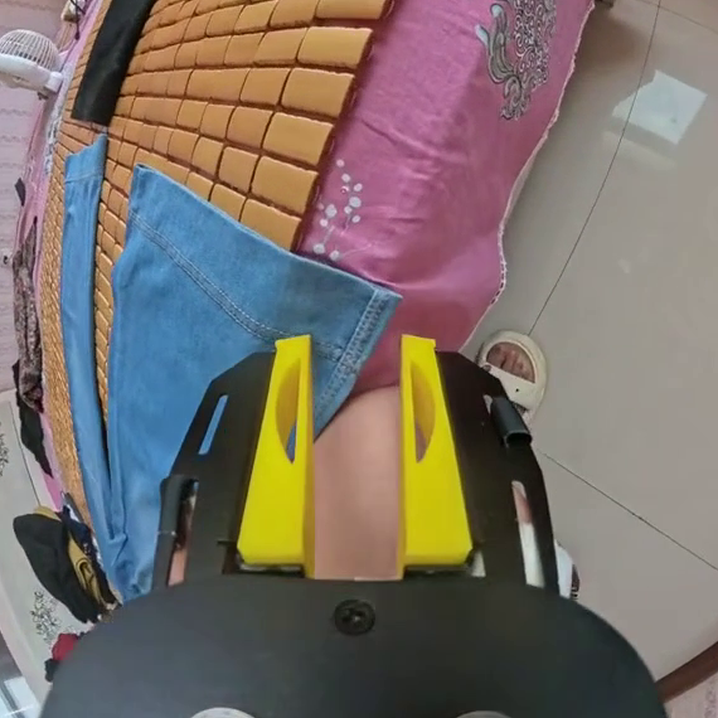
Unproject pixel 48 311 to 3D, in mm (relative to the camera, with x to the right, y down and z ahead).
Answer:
(-688, -94, 599)

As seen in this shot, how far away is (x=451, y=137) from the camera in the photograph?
14.9 centimetres

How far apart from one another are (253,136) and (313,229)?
63mm

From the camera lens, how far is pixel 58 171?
48.3 cm

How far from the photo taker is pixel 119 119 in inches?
10.47

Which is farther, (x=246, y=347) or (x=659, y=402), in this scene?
(x=659, y=402)

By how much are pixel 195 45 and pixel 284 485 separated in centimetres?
29.2

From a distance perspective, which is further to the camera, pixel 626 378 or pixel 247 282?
pixel 626 378

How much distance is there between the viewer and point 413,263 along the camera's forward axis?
0.184 m

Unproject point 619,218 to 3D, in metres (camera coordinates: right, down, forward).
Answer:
(0.407, -0.212, 0.435)

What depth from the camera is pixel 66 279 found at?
430 mm

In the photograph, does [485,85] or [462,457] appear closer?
[462,457]

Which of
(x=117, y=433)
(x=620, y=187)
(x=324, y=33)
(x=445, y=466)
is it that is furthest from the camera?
(x=620, y=187)

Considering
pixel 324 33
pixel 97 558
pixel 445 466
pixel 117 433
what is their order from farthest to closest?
pixel 97 558, pixel 117 433, pixel 324 33, pixel 445 466

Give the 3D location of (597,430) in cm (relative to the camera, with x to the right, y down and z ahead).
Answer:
(39.0, 12.1, 49.8)

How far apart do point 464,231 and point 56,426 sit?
1.122 meters

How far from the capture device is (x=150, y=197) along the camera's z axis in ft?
0.728

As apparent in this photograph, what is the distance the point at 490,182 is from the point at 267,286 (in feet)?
0.530

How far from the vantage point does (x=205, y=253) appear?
7.45 inches

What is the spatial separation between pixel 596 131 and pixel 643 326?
32.2 centimetres

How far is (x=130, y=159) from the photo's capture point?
253mm

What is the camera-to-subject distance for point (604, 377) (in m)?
0.485

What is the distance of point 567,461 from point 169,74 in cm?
72.9
